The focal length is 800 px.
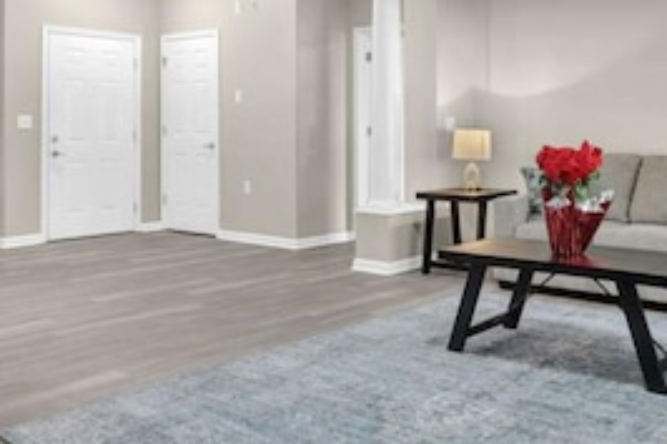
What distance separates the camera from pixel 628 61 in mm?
5677

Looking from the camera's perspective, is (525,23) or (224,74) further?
(224,74)

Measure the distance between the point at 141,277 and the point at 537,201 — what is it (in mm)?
2949

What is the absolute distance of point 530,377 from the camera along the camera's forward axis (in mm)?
3479

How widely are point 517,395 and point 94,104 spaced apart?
615 centimetres

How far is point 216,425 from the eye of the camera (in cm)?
313

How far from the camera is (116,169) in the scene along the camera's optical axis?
850cm

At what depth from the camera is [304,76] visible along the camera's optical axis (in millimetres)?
7456

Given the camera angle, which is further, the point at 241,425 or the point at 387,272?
the point at 387,272

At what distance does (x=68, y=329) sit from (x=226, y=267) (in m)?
1.98

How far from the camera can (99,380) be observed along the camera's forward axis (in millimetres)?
3773

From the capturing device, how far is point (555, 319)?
14.6ft

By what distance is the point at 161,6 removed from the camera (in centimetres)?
867

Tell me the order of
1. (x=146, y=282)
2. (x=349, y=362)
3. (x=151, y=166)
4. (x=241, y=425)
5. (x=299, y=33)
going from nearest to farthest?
(x=241, y=425) → (x=349, y=362) → (x=146, y=282) → (x=299, y=33) → (x=151, y=166)

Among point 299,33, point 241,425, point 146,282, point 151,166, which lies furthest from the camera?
point 151,166

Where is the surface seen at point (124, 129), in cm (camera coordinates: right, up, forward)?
(-209, 97, 852)

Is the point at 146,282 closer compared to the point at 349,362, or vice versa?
the point at 349,362

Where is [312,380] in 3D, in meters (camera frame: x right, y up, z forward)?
(-0.07, -0.68, 3.59)

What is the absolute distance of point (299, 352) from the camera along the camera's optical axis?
4.02m

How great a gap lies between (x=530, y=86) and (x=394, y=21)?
124 cm

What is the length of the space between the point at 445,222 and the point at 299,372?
308cm

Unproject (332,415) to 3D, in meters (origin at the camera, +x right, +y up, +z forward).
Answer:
(0.01, -0.73, 3.17)

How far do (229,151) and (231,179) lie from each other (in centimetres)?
28
